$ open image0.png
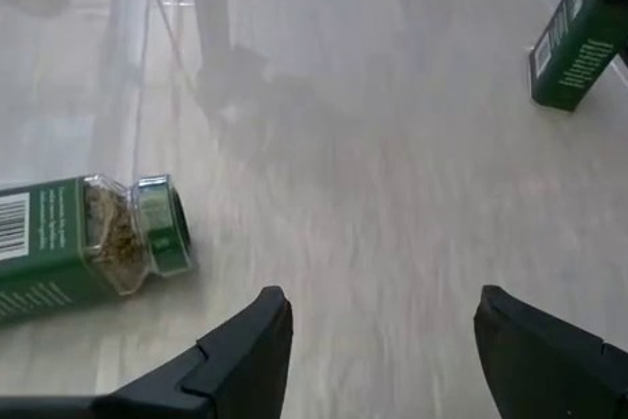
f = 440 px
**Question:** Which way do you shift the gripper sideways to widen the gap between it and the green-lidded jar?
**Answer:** right

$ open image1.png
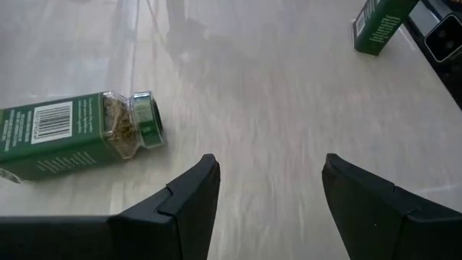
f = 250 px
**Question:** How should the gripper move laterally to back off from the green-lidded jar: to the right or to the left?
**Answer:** right

